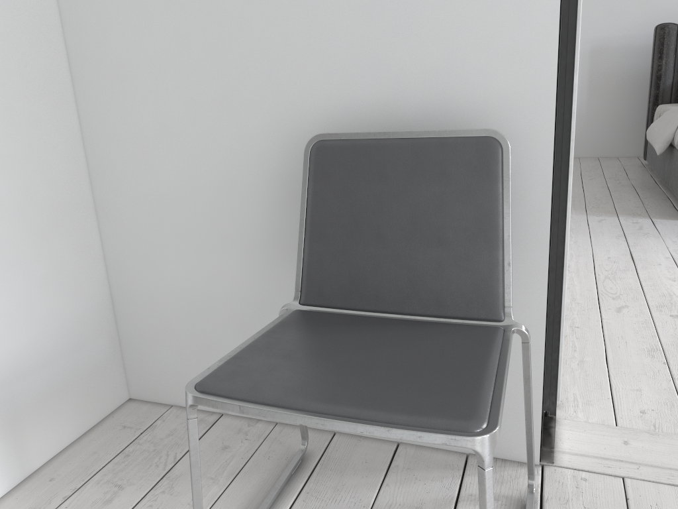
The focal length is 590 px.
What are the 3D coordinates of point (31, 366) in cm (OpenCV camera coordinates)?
(-77, 28, 146)

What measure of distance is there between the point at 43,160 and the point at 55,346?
0.48 metres

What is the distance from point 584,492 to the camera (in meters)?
1.29

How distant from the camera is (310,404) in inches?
33.3

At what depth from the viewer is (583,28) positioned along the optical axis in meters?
5.46

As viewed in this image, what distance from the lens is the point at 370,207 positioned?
3.91 feet

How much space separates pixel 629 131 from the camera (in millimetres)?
5571

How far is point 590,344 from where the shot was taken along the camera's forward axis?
6.46 feet

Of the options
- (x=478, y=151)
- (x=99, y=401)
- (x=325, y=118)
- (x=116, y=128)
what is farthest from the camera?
(x=99, y=401)

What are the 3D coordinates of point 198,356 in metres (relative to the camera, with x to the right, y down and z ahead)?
(-0.40, 0.29, 1.66)

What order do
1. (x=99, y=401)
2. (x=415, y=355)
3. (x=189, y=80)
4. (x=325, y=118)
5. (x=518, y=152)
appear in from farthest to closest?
(x=99, y=401) → (x=189, y=80) → (x=325, y=118) → (x=518, y=152) → (x=415, y=355)

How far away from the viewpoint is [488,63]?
3.86 ft

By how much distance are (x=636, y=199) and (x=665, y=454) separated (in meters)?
2.91

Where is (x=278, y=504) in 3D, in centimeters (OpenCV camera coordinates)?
(-14, 56, 132)

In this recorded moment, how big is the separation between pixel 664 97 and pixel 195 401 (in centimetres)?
525

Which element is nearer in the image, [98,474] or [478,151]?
[478,151]

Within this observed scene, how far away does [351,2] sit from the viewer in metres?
1.23

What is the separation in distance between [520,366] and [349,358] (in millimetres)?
531

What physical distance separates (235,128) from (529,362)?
85cm

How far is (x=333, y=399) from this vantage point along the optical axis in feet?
2.81

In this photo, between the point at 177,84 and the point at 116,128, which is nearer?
the point at 177,84

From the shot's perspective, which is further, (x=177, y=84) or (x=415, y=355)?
(x=177, y=84)

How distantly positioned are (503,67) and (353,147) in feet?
1.11
